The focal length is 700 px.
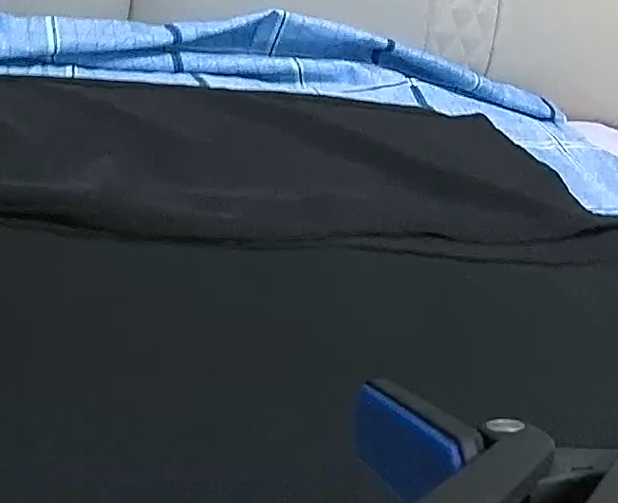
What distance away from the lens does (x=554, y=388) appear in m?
0.345

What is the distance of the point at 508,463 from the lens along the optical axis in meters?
0.086

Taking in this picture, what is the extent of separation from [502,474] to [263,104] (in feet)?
1.446

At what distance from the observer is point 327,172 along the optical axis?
446 mm

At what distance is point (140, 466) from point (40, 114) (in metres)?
0.268

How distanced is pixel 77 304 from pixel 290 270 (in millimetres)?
111

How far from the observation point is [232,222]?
376 mm

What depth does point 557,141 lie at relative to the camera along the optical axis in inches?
24.26

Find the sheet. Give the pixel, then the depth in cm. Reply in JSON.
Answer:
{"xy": [240, 52], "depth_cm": 60.6}

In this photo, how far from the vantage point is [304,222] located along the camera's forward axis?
39.2 cm

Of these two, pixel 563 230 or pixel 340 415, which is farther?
pixel 563 230

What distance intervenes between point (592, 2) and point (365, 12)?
30.7 centimetres

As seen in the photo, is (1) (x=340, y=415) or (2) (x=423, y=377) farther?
(2) (x=423, y=377)

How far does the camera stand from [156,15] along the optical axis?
617 mm

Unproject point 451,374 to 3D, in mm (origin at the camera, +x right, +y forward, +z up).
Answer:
(70, 334, -58)

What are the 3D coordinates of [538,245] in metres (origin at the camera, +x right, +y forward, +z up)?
(0.149, 0.438, 0.002)

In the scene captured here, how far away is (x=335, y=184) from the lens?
0.435 meters

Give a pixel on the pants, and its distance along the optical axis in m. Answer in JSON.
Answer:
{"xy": [99, 271], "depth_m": 0.319}

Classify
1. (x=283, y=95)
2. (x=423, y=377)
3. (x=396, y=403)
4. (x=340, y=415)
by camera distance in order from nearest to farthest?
(x=396, y=403)
(x=340, y=415)
(x=423, y=377)
(x=283, y=95)
